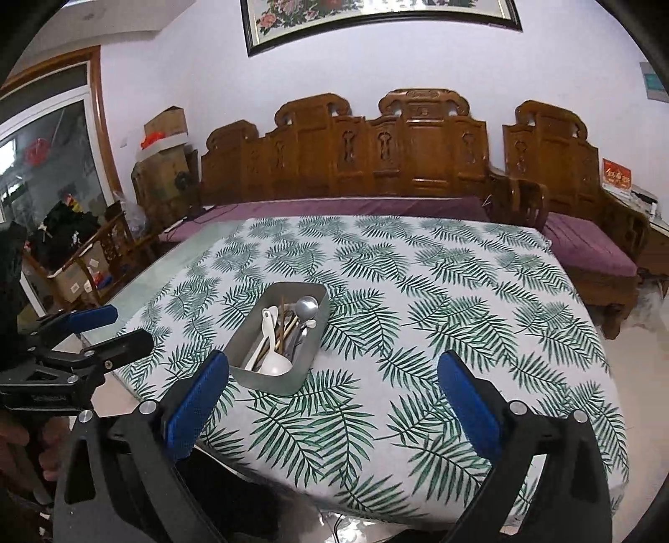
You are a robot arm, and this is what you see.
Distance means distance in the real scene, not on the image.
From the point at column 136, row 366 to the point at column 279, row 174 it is 153 cm.
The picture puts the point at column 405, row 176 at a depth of 134 cm.
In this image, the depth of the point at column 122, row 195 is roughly 161 cm.
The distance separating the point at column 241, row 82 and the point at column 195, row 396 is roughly 212 cm.
